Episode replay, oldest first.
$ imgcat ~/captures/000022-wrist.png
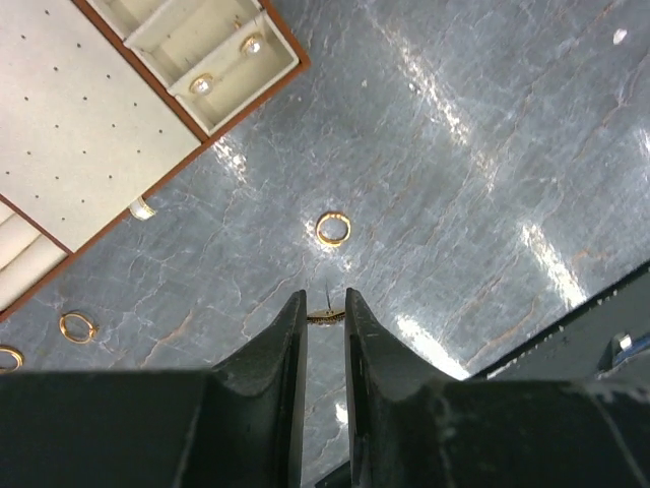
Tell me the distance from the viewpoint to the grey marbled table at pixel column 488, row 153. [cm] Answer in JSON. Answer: {"answer_cm": 22.6}
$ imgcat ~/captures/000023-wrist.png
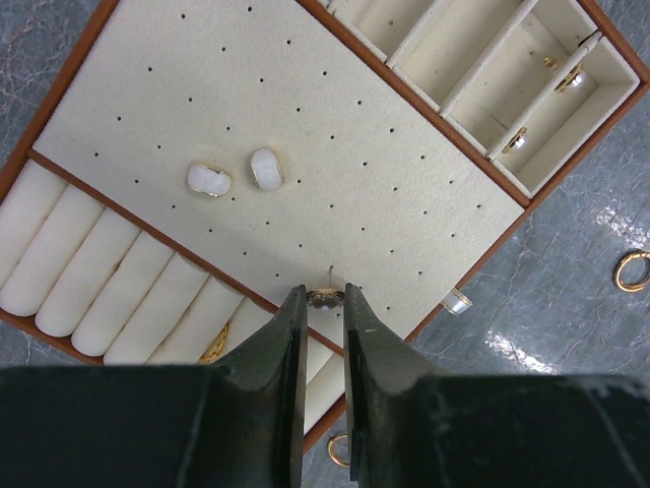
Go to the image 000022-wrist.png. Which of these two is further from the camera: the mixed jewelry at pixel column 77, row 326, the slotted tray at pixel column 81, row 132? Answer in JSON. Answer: {"answer": "mixed jewelry"}
